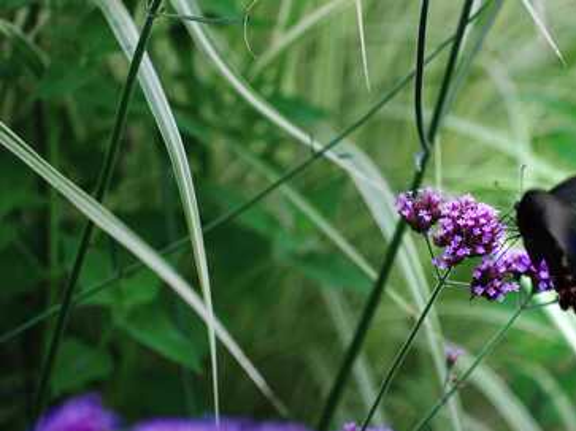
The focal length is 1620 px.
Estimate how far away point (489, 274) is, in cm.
55.1
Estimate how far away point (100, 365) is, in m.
0.700
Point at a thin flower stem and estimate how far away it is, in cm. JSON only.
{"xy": [395, 368], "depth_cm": 53.1}
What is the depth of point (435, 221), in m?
0.558
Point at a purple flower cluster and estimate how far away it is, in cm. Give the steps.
Position in the image: (472, 241)
Edges: (405, 192), (538, 292)
Apparent size = sqrt((538 - 405)^2 + (292 - 192)^2) = 166 px
Actual size: about 5.6 cm
Distance from the camera = focal length * actual size / apparent size = 1620 * 5.6 / 166 = 54.7 cm
